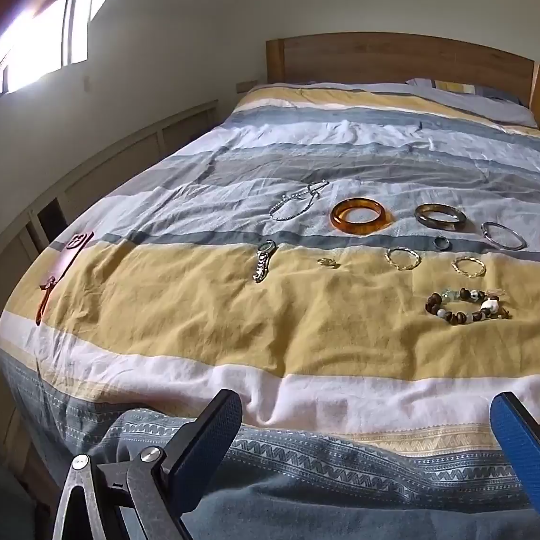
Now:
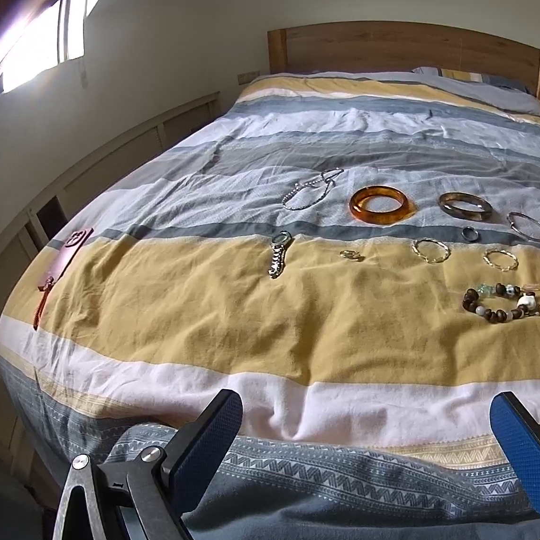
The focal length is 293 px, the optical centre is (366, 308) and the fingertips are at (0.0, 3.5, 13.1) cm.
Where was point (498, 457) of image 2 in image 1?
[448, 447]
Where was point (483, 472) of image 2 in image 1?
[434, 460]
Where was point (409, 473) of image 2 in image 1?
[363, 456]
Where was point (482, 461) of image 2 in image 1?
[433, 450]
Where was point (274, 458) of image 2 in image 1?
[246, 439]
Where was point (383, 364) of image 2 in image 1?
[347, 359]
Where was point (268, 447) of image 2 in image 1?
[243, 430]
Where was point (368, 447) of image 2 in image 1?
[330, 433]
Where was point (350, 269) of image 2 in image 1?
[324, 275]
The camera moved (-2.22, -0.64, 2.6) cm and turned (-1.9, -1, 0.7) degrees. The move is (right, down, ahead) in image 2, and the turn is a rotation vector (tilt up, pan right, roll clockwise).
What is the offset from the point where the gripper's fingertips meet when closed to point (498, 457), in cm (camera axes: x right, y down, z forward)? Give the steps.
Same point in image 1: (448, 447)
Lens distortion: too large to triangulate
Estimated depth: about 14.6 cm
Right of the camera: about 7.9 cm
Down from the camera: about 9.0 cm
Offset = (right, down, depth) - fingertips = (7.9, 9.0, 14.6) - (0.0, 3.5, 13.1) = (7.9, 5.5, 1.5) cm
Is that point where the fingertips would close? no
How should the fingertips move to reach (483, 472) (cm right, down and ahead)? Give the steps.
Same point in image 1: (434, 460)
Lens distortion: too large to triangulate
Estimated depth: about 14.4 cm
Right of the camera: about 7.0 cm
Down from the camera: about 9.8 cm
Offset = (right, down, depth) - fingertips = (7.0, 9.8, 14.4) - (0.0, 3.5, 13.1) = (7.0, 6.3, 1.3) cm
Is that point where the fingertips would close? no
